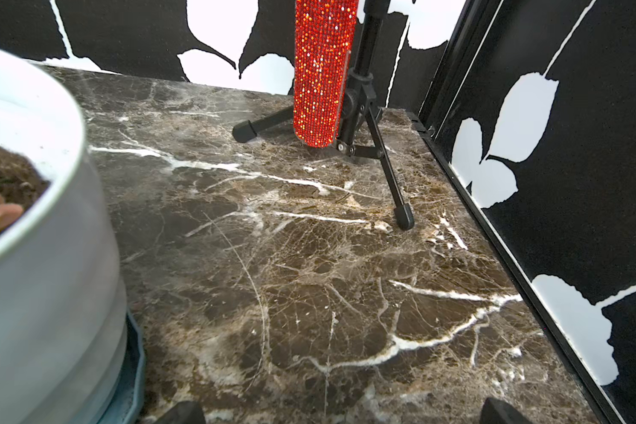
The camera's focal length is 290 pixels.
To bring the tool in line with the black tripod stand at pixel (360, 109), nudge it right.
In its own frame, the gripper should go toward the white ribbed pot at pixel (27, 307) by 3 in to the left and 2 in up.
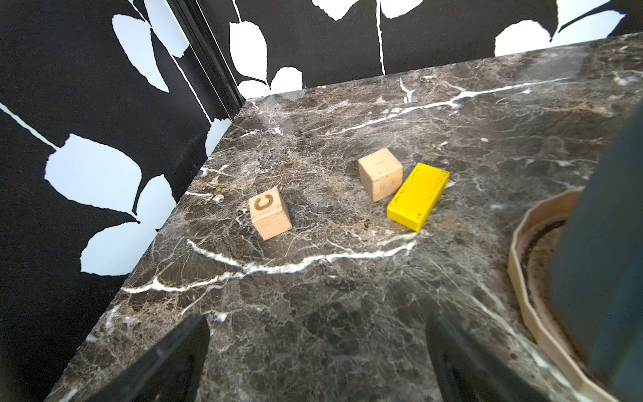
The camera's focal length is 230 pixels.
To bring the tool in line with the yellow block, nudge it right.
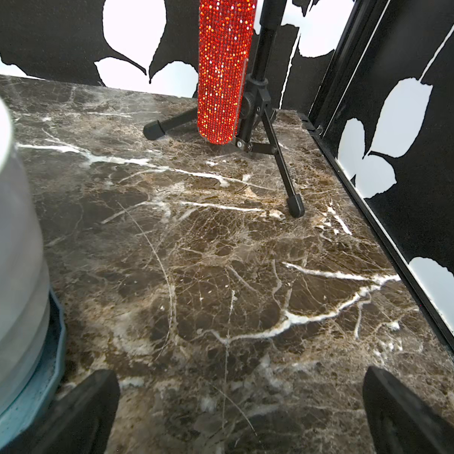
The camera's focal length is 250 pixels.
To bring the tool in line with the black tripod stand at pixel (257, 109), nudge it right.
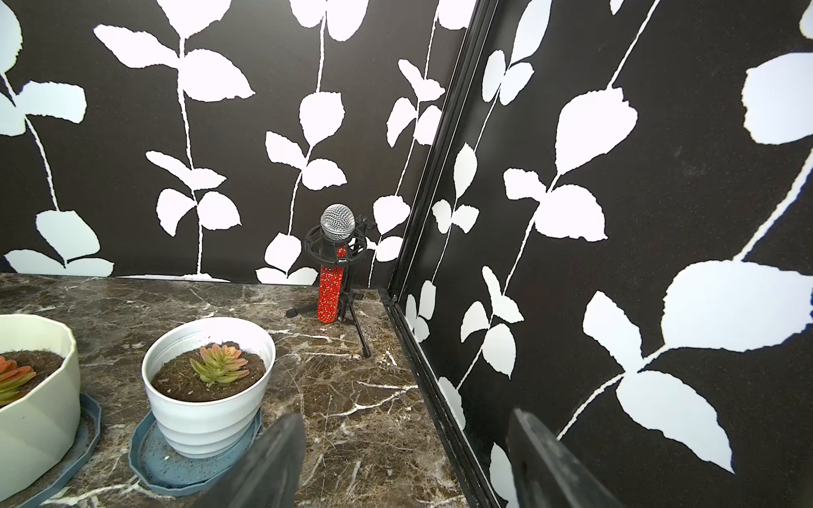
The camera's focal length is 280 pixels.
To bring the tool in line with the red sequinned handle, nudge it left.
